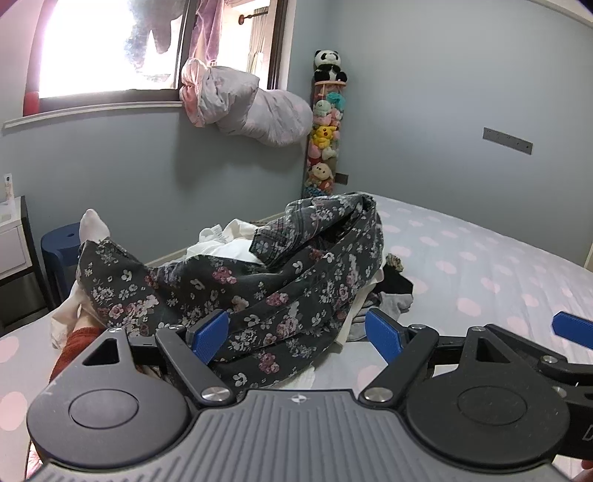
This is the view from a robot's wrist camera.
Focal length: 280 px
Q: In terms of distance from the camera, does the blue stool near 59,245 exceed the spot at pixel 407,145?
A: no
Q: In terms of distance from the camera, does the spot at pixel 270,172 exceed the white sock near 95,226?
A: yes
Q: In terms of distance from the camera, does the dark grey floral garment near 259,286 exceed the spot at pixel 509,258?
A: no
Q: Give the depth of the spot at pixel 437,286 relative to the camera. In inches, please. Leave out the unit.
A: 24.6
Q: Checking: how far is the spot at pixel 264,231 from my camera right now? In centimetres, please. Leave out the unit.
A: 33.7
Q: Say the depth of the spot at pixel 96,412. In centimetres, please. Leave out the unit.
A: 4.3
